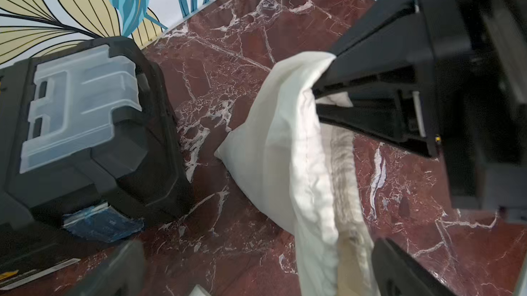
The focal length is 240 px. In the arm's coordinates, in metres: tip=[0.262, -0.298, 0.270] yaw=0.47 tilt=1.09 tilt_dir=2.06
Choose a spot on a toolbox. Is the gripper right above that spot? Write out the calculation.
Toolbox: at (47, 159)
Going straight down, the gripper lands at: (265, 281)
Error right in the image ≈ -0.188 m
Error up in the image ≈ 0.079 m
Image right, in the arm's axes = (cos(yaw), sin(yaw)) = (cos(0.47), sin(0.47)) = (0.892, 0.453)
Image up, in the arm's axes = (-sin(yaw), cos(yaw)) = (-0.453, 0.892)
Move = error right × image right + error up × image up = -0.188 × (0.892, 0.453) + 0.079 × (-0.453, 0.892) = (-0.203, -0.015) m
New position = tip + move = (0.262, -0.298) + (-0.203, -0.015) = (0.059, -0.313) m
Distance to move = √((-0.203)² + (-0.015)²) = 0.204 m
Lined up (within 0.02 m)? 0.204 ≥ 0.02, so no
